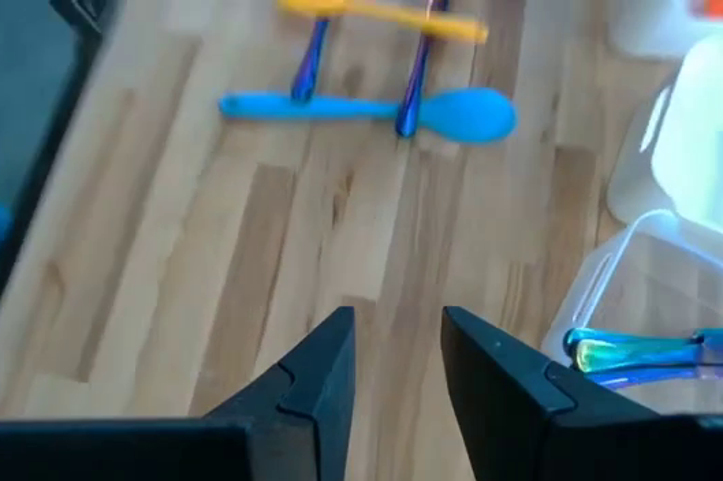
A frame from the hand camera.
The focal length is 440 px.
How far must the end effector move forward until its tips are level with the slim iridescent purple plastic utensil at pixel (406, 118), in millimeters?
approximately 317 millimeters
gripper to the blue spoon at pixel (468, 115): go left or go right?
right
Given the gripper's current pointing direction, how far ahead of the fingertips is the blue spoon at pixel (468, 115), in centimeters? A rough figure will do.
approximately 33 centimeters
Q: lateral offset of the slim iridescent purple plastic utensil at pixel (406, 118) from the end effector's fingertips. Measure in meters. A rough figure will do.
right 0.03 meters
